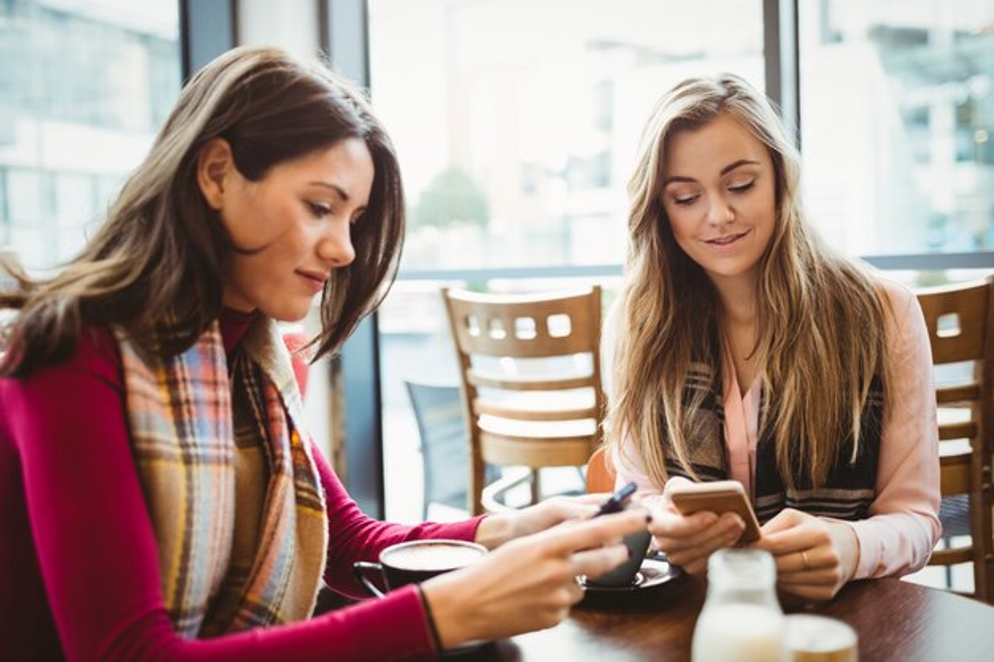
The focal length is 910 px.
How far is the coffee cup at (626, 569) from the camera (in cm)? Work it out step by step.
Edge pixels: (646, 529), (596, 587)
Real span ~ 8.7 cm
Apparent span = sqrt((646 - 596)**2 + (587 - 529)**2) = 77 px
Depth = focal length * real span / apparent span = 910 * 8.7 / 77 = 102.8 cm
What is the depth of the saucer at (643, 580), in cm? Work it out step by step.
Edge pixels: (588, 594), (668, 562)
Real span ~ 10.4 cm
Apparent span = sqrt((668 - 588)**2 + (594 - 562)**2) = 86 px
Depth = focal length * real span / apparent span = 910 * 10.4 / 86 = 110.0 cm
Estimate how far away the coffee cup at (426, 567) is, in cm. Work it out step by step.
Edge pixels: (362, 585), (483, 545)
Real span ~ 14.4 cm
Apparent span = sqrt((483 - 362)**2 + (585 - 545)**2) = 127 px
Depth = focal length * real span / apparent span = 910 * 14.4 / 127 = 103.2 cm
